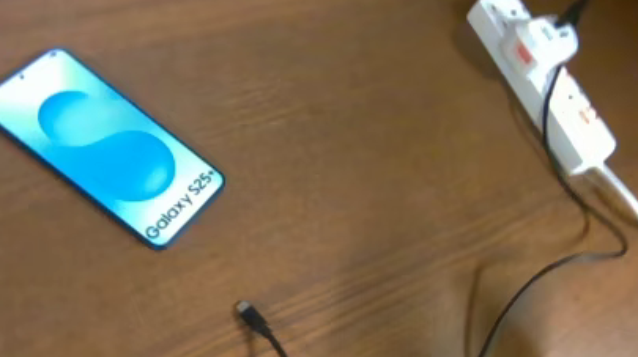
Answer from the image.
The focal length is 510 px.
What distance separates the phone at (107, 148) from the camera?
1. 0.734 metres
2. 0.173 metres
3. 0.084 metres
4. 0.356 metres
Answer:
4. 0.356 metres
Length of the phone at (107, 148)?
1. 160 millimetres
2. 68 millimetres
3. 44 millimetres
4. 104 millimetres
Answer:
1. 160 millimetres
